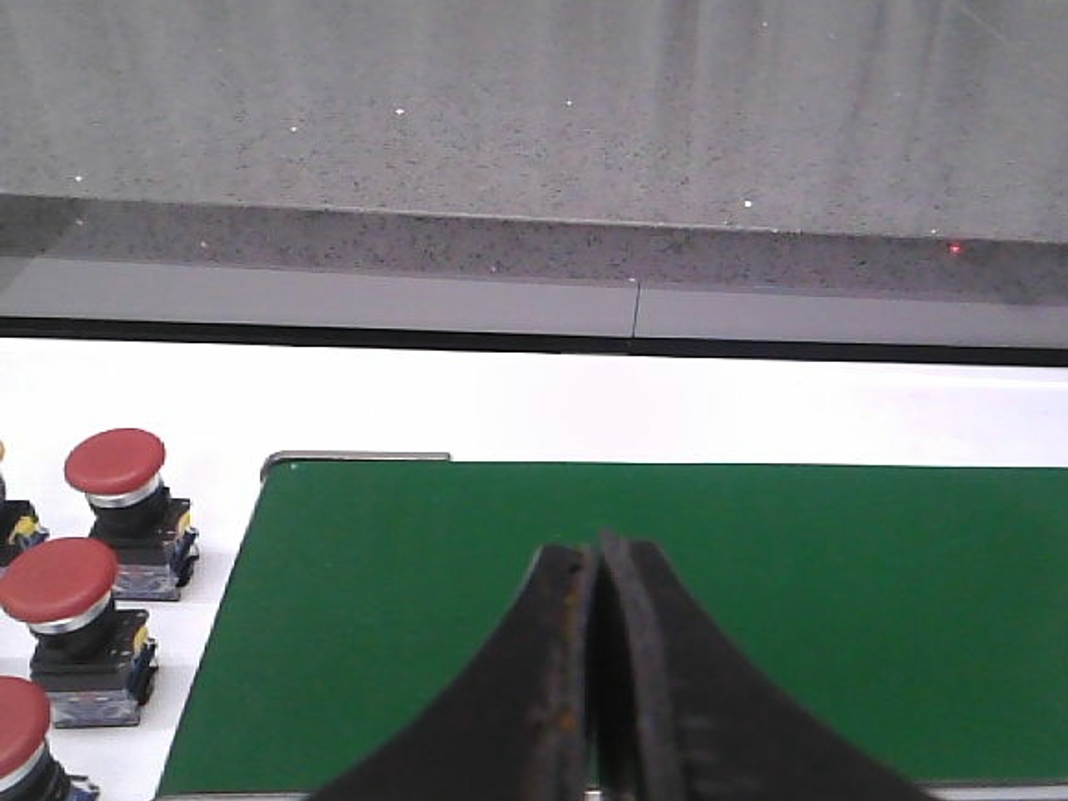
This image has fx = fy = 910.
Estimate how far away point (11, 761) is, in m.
0.28
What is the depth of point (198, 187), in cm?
52.9
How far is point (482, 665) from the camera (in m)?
0.08
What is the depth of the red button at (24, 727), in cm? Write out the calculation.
Real size: about 2.6 cm
Opposite edges: (24, 680), (24, 763)
Apparent size = 763 - 680 = 83 px
Depth = focal length * real size / apparent size = 910 * 2.6 / 83 = 28.5 cm
